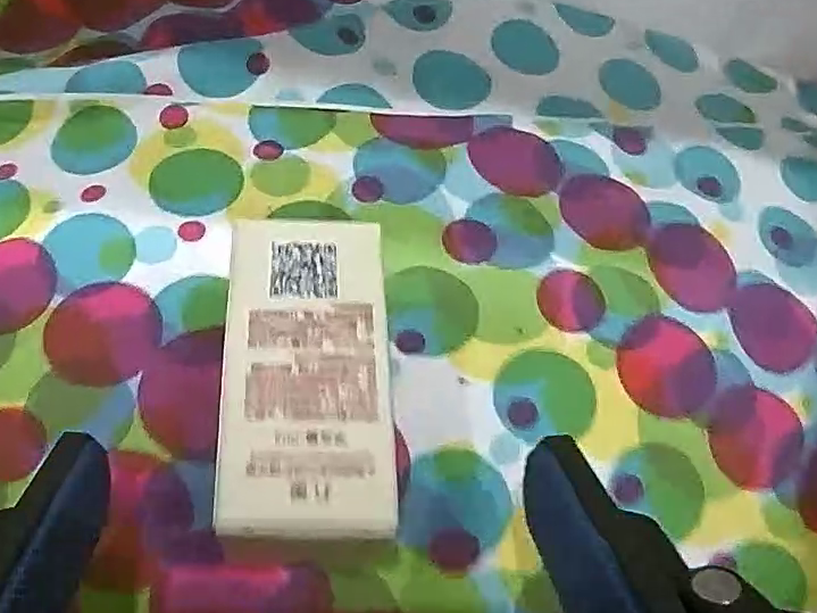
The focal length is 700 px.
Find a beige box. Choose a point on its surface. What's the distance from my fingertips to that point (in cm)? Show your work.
Where the fingertips would meet: pixel (321, 453), depth ≈ 12.9 cm
Beige box: pixel (308, 425), depth ≈ 10.8 cm
Forward = object depth - fingertip depth = 10.8 - 12.9 = -2.1 cm
Right of the fingertips ≈ -0.2 cm
Down from the fingertips ≈ -1.0 cm
Total distance = √(forward² + right² + down²) = √((-2.1)² + (-0.2)² + (-1.0)²) = 2.3 cm
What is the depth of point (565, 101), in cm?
20.9
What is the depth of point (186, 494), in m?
0.13
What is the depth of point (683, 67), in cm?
23.0
